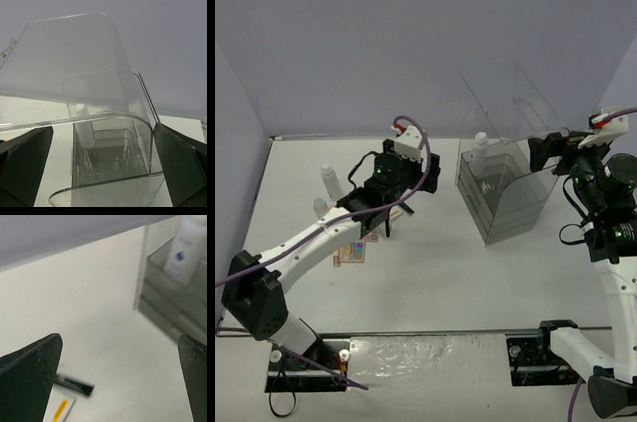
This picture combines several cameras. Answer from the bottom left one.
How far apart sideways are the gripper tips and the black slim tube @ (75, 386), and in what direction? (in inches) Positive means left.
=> 3.3
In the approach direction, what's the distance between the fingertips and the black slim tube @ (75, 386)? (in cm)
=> 5.9
